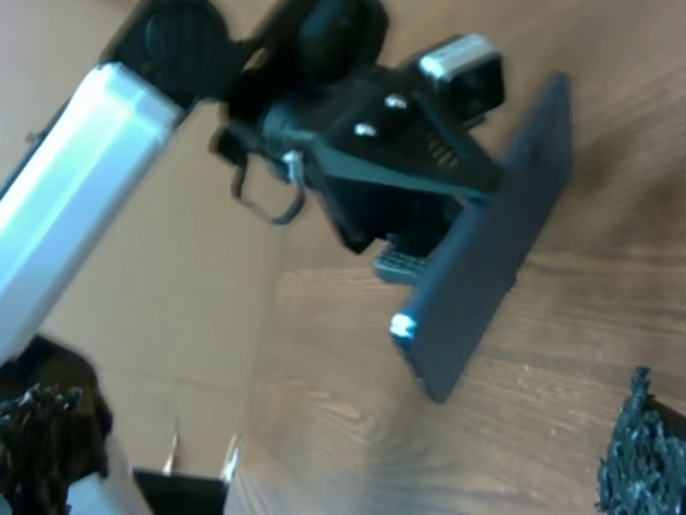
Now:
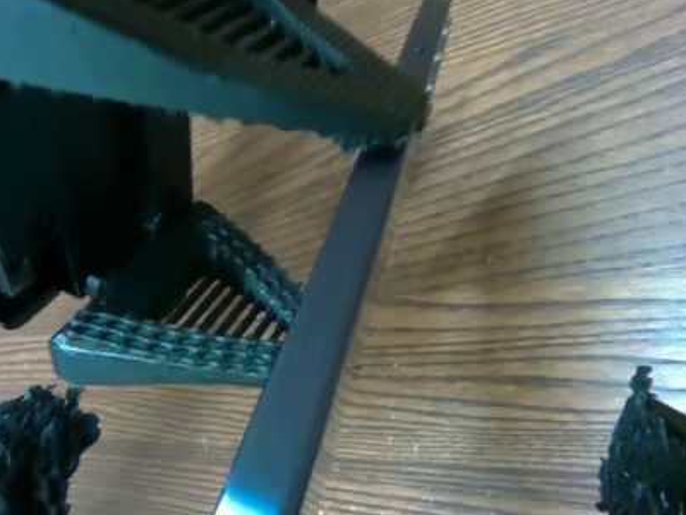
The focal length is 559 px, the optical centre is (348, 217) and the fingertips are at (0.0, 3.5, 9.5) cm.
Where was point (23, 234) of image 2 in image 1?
[358, 219]
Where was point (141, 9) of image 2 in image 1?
[388, 152]
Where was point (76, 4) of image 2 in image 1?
[365, 156]
